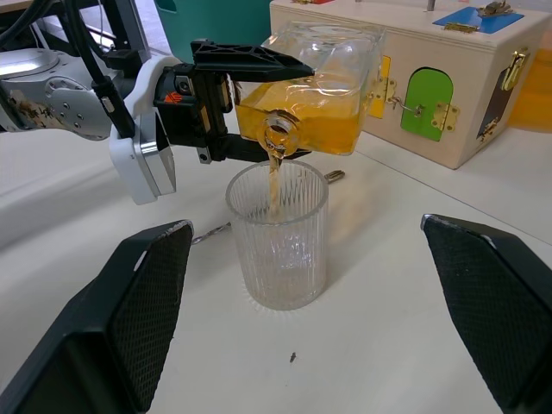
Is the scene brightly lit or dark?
Brightly lit
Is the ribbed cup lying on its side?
No, it's upright
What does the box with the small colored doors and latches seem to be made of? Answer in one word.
Wood
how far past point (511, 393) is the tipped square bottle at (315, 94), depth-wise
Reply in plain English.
From the camera, the tipped square bottle at (315, 94) is more distant than point (511, 393) by 148 millimetres.
